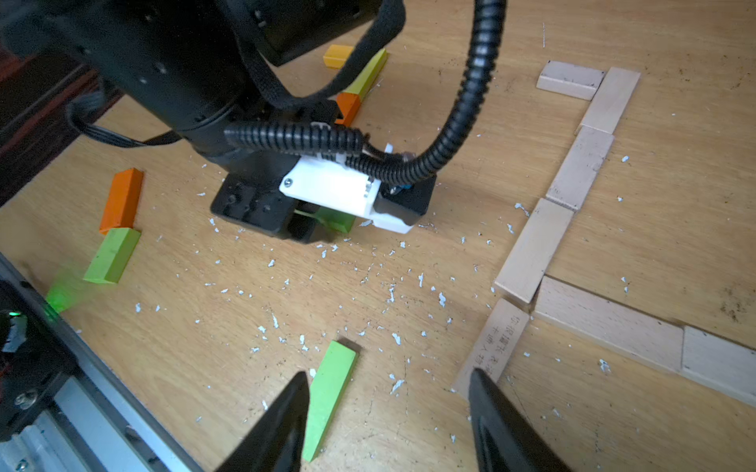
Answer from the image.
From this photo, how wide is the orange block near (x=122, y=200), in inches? About 1.5 in
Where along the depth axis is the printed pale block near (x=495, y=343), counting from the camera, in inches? About 7.8 in
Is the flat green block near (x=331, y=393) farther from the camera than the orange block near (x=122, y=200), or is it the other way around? The orange block
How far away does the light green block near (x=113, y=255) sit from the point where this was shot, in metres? About 0.300 m
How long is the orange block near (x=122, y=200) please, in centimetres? About 8.4 cm
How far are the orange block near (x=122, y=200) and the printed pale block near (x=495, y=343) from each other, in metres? About 0.452 m
